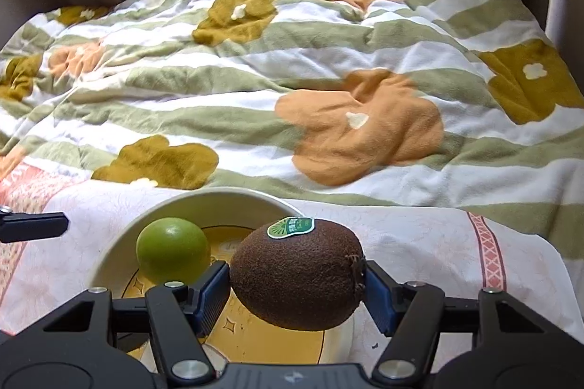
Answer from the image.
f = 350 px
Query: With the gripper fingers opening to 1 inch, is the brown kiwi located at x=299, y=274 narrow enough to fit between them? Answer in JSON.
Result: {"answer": false}
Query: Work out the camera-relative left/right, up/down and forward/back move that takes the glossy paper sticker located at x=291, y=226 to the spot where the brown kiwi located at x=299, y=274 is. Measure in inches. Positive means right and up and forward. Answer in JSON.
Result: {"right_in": 0.1, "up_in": -0.6, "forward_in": -0.5}
